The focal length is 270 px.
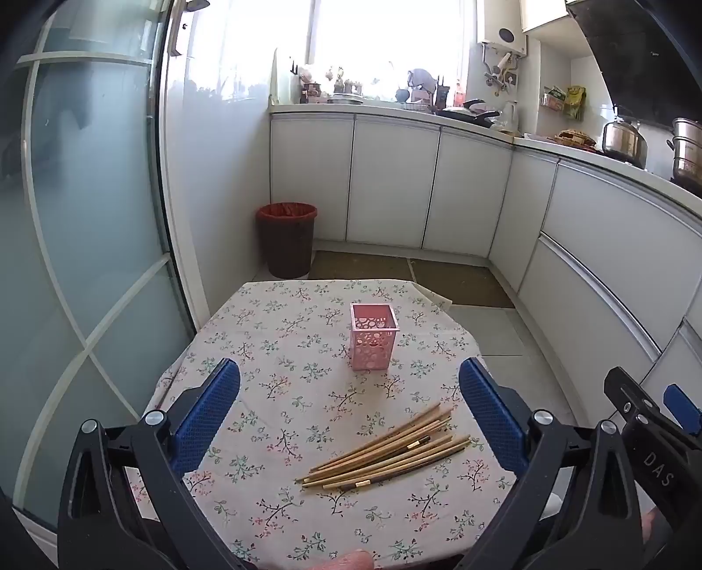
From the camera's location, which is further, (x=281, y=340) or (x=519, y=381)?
(x=519, y=381)

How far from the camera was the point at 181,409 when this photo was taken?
73 mm

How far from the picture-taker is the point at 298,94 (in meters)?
1.33

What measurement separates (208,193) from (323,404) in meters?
0.69

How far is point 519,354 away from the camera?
0.88 meters

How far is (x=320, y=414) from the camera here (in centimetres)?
39.7

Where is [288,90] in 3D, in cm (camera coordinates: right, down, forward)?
(-34.0, -106.3, 115.6)

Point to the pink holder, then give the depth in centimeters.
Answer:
[373, 336], 43.8 centimeters

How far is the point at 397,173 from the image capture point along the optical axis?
3.918 ft

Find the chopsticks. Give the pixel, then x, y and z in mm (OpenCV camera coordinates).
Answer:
(386,452), at (51, 240, 339)

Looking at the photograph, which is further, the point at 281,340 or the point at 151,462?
the point at 281,340

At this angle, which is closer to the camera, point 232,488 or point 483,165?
point 232,488

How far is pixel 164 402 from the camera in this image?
353 mm

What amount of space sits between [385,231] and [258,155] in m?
0.73

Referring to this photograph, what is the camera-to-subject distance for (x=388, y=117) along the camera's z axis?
1.05 m

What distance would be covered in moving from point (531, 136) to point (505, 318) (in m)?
0.97

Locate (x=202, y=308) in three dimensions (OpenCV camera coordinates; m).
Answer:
(-0.348, 0.049, 0.565)

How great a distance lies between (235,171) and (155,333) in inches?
26.95

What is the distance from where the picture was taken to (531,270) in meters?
0.97
